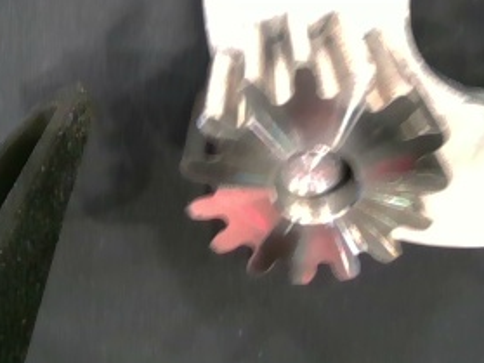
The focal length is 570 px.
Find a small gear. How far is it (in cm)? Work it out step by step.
Position in the image: (316, 139)
Edges: (183, 157), (443, 140)
Size in the image = sqrt((443 - 183)^2 + (157 - 140)^2) = 261 px
Real size: about 4.6 cm
Depth = focal length * real size / size in the image = 570 * 4.6 / 261 = 10.0 cm
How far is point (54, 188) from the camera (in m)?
0.105
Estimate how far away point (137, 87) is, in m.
0.139
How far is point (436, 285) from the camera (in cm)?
17.2
